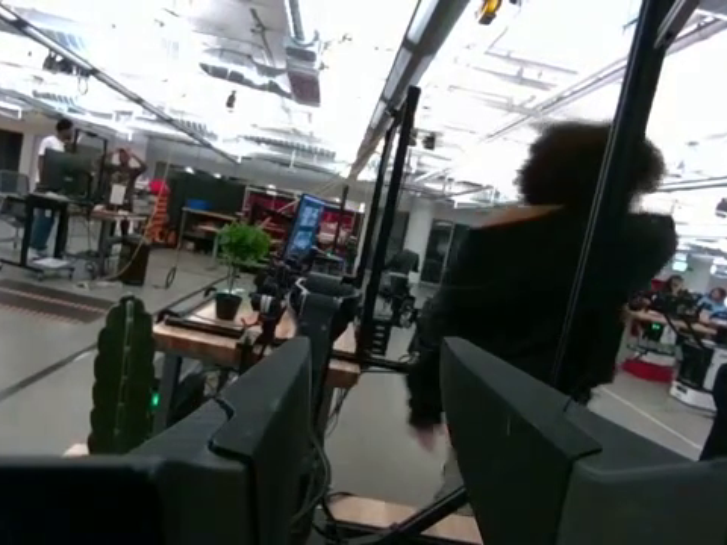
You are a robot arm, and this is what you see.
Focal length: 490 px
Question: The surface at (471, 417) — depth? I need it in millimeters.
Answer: Around 88 millimeters.

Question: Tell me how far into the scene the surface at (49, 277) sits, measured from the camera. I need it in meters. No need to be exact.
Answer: I'd estimate 5.23 meters.

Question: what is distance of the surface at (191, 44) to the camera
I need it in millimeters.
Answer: Estimated at 4903 millimeters.

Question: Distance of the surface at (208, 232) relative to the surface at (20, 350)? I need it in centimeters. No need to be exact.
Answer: I'd say 238 centimeters.

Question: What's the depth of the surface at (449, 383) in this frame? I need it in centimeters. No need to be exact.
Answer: Roughly 10 centimeters from the viewpoint.

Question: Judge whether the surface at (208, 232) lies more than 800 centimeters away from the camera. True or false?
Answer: false

